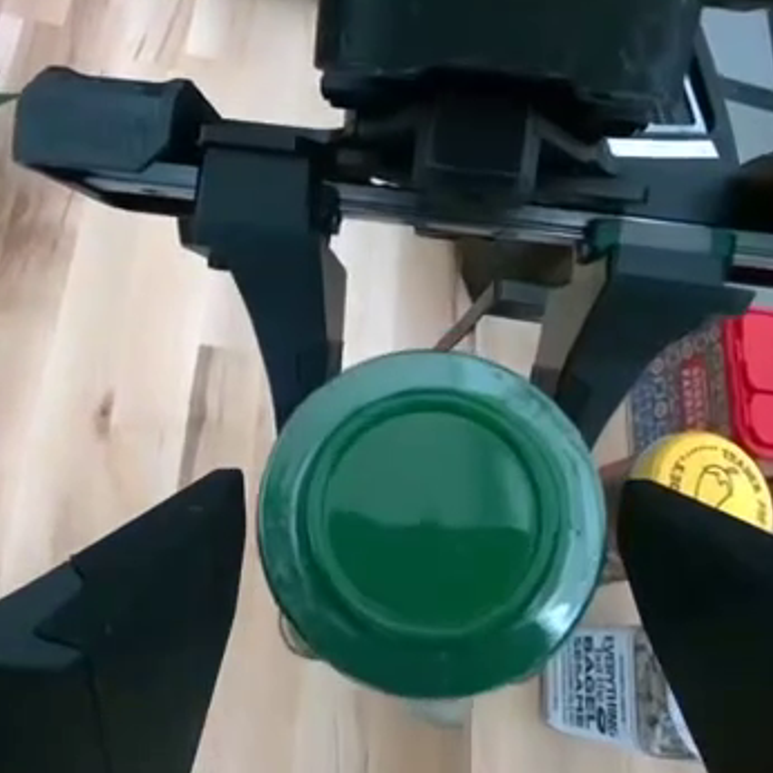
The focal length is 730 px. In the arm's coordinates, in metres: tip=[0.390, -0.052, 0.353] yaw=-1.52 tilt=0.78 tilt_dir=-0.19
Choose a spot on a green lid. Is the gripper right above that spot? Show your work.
Green lid: at (434, 501)
Spot straight below the gripper: (439, 505)
Offset right in the image ≈ -0.007 m
Offset up in the image ≈ -0.005 m
Image right, in the arm's axes = (cos(yaw), sin(yaw)) = (cos(-1.52), sin(-1.52)) = (0.051, -0.999)
Image up, in the arm's axes = (-sin(yaw), cos(yaw)) = (0.999, 0.051)
Move = offset right · image right + offset up · image up = -0.007 · (0.051, -0.999) + (-0.005) · (0.999, 0.051) = (-0.005, 0.007) m
Goal = tip + move = (0.390, -0.052) + (-0.005, 0.007) = (0.385, -0.045) m
Length of the move = √((-0.005)² + 0.007²) = 0.009 m
Lined up (within 0.02 m)? 0.009 < 0.02, so yes
